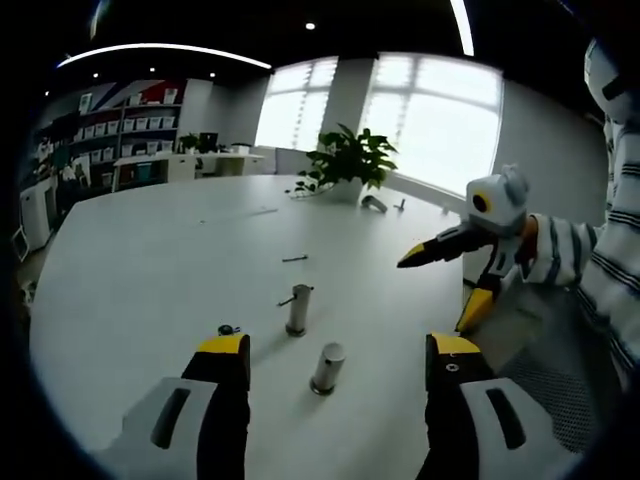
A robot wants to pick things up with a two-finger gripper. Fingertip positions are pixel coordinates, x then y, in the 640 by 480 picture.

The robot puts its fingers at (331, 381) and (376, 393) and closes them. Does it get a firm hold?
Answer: No

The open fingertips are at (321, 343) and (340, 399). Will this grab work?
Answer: Yes

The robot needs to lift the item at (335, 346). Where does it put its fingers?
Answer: [[306, 361], [349, 376]]

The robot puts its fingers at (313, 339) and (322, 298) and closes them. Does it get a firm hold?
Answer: No

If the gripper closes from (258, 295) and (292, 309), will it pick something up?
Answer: No

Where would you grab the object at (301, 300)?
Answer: [[285, 294], [310, 328]]

